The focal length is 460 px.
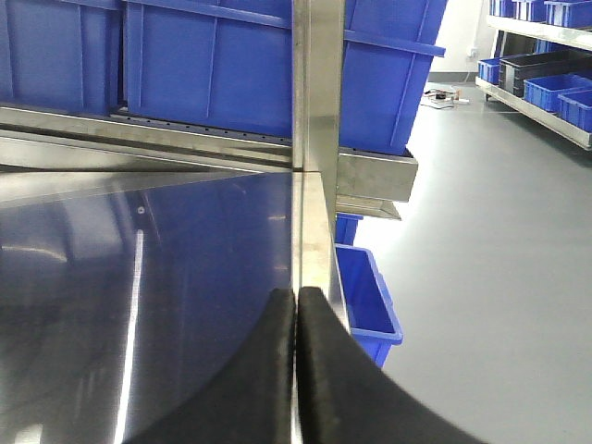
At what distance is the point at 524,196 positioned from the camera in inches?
96.51

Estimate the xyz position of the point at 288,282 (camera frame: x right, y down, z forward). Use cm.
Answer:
(-0.4, 6.3, 38.8)

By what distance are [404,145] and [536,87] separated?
314.6 cm

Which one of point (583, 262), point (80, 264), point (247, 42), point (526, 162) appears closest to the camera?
point (80, 264)

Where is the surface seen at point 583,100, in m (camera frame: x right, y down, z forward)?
(1.912, -0.709, 3.023)

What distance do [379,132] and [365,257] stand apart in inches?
21.01

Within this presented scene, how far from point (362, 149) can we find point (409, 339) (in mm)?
920

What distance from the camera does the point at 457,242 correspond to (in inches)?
78.72

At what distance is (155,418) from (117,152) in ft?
1.522

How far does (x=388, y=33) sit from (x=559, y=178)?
2.466m

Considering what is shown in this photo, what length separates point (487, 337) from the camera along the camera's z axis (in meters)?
1.458

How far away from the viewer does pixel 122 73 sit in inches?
27.66

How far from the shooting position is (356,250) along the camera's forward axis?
120.1 centimetres

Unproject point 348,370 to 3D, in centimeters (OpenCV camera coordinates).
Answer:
(1.0, 2.8, 7.9)

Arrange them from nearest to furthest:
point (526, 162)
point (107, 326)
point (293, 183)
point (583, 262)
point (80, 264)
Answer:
point (107, 326) < point (80, 264) < point (293, 183) < point (583, 262) < point (526, 162)

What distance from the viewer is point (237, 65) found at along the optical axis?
668mm

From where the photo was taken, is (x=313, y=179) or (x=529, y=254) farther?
(x=529, y=254)

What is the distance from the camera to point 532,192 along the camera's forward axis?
2502 millimetres

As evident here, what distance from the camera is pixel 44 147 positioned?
24.80 inches

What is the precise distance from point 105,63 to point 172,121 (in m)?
0.120

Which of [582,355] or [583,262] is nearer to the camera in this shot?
[582,355]

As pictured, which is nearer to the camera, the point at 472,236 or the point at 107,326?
the point at 107,326

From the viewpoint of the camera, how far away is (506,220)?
2194 millimetres
